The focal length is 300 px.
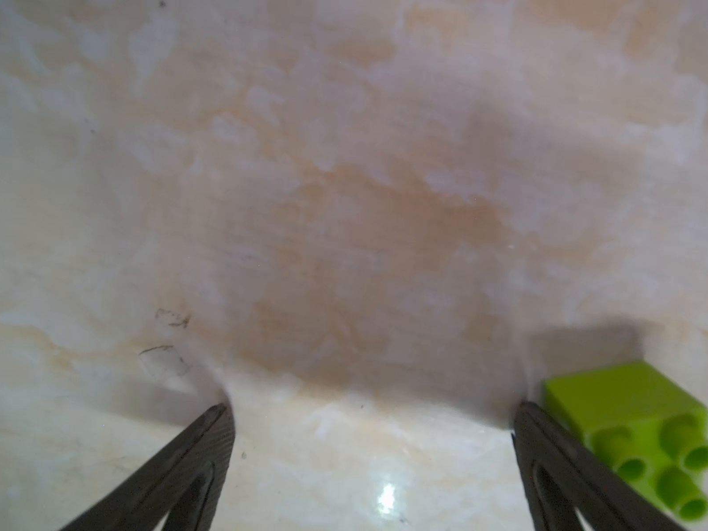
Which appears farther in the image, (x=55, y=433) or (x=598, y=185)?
(x=55, y=433)

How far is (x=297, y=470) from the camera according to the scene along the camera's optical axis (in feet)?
0.349

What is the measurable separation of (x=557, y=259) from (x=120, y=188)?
0.386 ft

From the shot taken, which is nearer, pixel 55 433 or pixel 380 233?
pixel 380 233

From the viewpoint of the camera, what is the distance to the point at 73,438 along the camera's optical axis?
4.14 inches

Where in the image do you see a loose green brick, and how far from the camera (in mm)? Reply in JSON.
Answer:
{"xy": [630, 428], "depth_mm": 72}

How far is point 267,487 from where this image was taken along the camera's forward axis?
0.109 metres

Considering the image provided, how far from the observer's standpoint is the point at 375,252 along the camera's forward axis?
8.1 centimetres

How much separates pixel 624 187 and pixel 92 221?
0.140m

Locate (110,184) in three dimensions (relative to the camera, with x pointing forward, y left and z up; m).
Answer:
(0.079, 0.062, 0.020)

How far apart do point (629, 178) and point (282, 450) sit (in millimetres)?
128

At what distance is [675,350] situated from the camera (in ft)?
0.285

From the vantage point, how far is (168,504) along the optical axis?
0.074 meters

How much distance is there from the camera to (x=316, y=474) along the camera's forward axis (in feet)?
0.349

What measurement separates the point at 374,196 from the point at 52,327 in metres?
0.100

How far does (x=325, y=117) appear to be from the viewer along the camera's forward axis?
71mm

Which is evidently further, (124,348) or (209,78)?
(124,348)

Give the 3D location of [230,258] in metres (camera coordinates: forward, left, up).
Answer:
(0.084, 0.034, 0.002)
